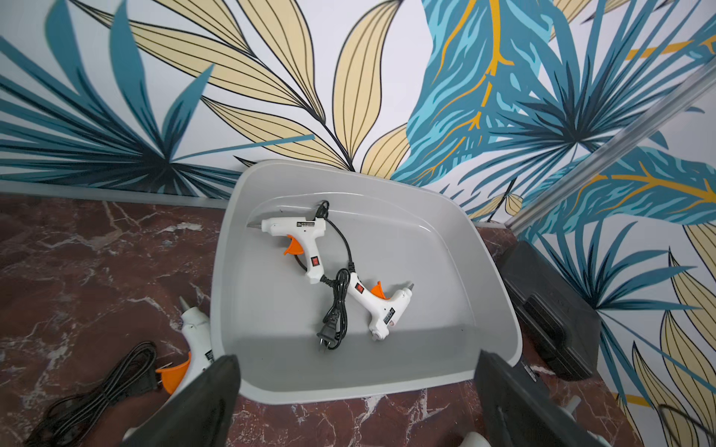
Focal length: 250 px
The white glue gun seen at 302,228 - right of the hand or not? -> No.
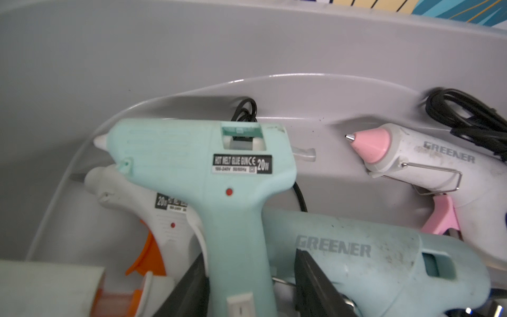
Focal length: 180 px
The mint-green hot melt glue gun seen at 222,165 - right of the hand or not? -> No.
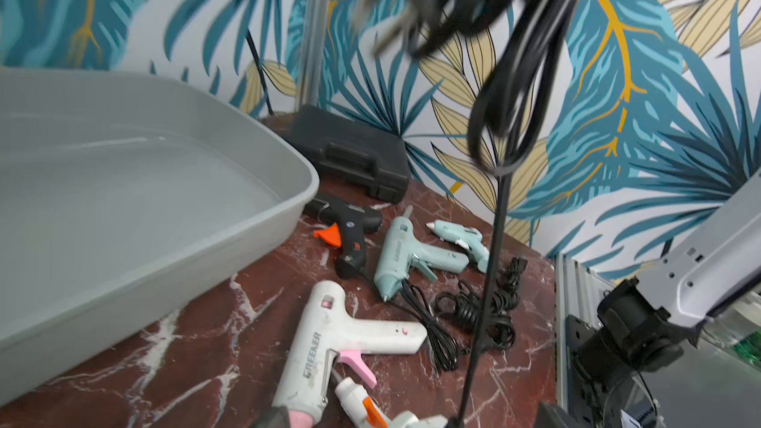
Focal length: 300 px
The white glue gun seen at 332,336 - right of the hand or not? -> No.
